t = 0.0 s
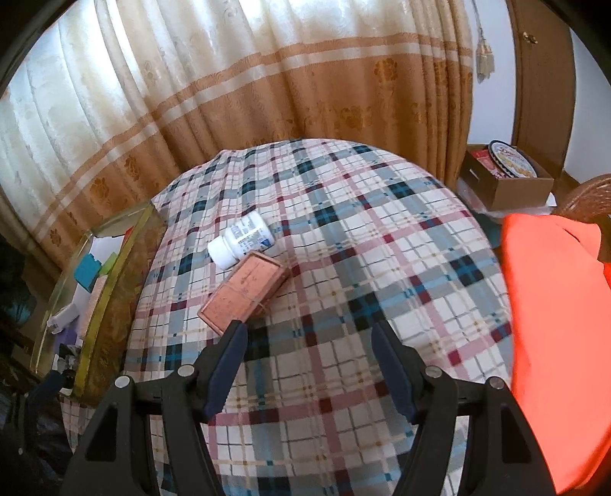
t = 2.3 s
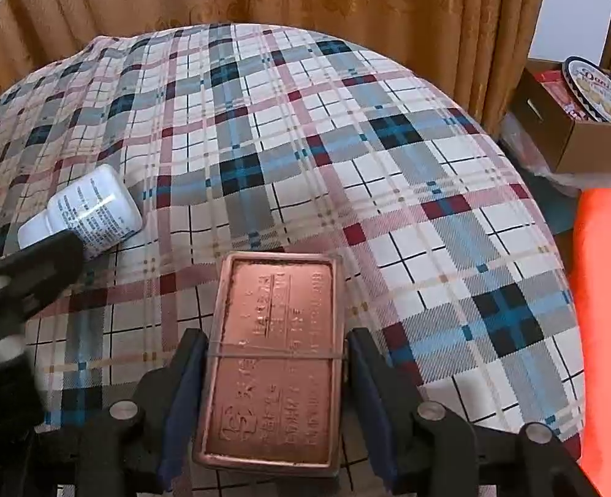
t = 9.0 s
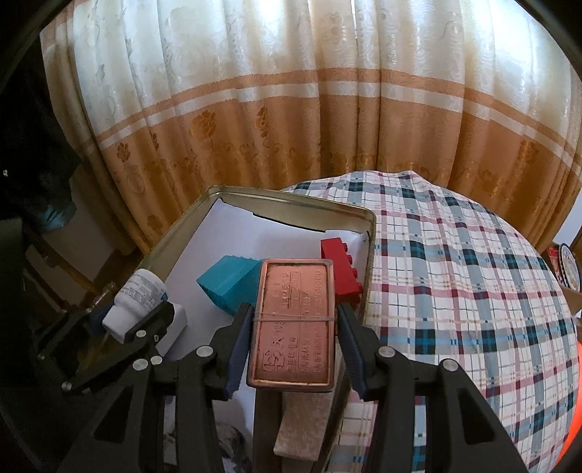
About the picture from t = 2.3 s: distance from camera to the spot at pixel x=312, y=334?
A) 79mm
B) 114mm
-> B
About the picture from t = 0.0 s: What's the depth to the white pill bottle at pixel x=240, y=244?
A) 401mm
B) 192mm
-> B
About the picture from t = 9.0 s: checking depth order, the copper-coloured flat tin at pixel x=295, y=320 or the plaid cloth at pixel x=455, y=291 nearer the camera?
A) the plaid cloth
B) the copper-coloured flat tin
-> B
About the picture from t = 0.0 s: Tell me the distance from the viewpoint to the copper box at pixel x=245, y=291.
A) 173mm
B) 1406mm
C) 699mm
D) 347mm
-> A
